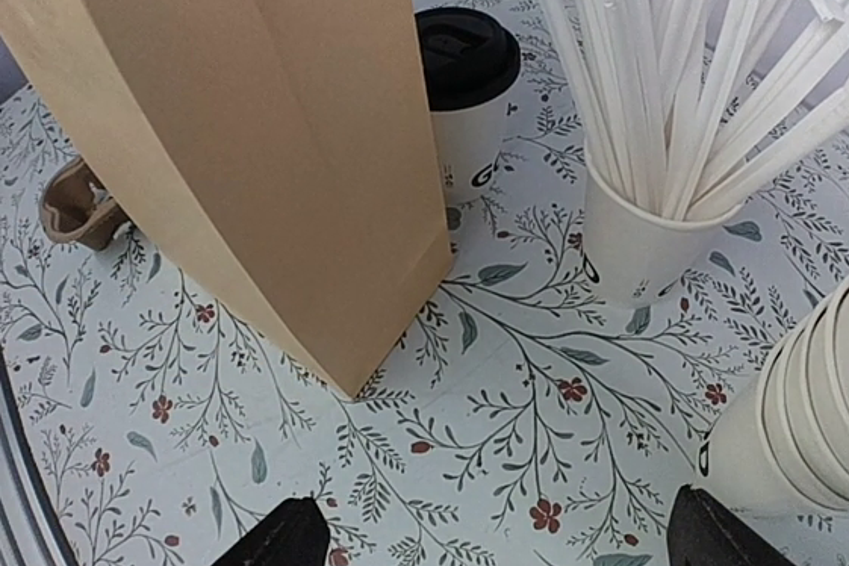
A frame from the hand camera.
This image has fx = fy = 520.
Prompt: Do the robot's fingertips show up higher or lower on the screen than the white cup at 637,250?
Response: Lower

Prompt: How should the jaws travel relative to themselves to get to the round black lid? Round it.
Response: Left: 0.01 metres, up: 0.07 metres, forward: 0.23 metres

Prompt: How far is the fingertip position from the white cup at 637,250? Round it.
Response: Approx. 0.18 metres

